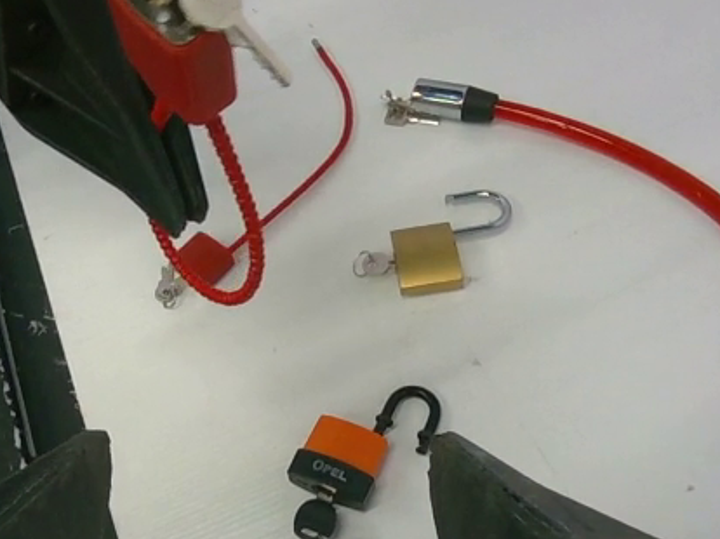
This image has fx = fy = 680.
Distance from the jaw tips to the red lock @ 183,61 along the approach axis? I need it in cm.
7.3 cm
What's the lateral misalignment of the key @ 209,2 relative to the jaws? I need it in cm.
left: 1.3 cm
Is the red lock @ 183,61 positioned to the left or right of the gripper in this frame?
left
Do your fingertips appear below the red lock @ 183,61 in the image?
yes
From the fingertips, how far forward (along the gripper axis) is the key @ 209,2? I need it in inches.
3.0 in
